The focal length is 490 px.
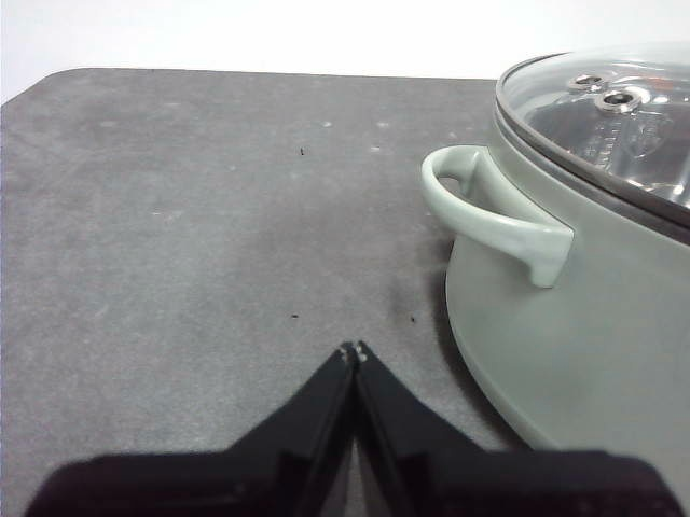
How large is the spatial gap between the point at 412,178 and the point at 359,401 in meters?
0.376

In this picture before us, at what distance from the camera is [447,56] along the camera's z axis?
2.434 feet

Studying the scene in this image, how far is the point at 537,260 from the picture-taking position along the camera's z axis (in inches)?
6.69

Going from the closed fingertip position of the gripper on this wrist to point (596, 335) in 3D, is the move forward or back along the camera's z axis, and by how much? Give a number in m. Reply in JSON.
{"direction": "forward", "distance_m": 0.036}

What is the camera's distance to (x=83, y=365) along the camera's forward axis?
263 millimetres

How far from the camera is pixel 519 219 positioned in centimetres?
18.0

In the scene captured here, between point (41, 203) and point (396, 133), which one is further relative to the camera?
point (396, 133)

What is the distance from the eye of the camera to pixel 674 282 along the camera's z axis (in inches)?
5.67

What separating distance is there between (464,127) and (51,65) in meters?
0.583

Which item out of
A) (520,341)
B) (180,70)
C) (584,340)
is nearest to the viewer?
(584,340)

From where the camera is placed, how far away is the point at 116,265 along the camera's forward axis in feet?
1.096

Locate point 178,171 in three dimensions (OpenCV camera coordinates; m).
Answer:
(-0.160, -0.081, 0.451)

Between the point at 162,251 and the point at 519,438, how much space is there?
0.260 metres

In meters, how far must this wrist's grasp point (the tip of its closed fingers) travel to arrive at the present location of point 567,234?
0.086

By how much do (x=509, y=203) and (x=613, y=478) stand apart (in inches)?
5.68

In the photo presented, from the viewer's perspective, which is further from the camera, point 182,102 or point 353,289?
point 182,102

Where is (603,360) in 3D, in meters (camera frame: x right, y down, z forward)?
(0.086, 0.035, 0.170)

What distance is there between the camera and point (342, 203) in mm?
421

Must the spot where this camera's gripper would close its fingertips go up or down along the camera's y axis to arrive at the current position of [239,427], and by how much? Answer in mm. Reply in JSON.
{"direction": "down", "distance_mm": 55}

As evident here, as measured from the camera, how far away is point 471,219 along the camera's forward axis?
170mm

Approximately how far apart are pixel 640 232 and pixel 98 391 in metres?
0.251

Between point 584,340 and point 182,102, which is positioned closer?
point 584,340

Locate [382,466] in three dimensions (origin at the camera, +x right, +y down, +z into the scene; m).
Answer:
(0.005, 0.036, 0.085)

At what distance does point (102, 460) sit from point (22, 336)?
27.2 centimetres

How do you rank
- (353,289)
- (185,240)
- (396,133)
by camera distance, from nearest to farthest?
(353,289), (185,240), (396,133)

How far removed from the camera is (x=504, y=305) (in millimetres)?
208

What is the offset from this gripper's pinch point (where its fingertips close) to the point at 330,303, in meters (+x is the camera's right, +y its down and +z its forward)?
(-0.015, 0.001, 0.181)
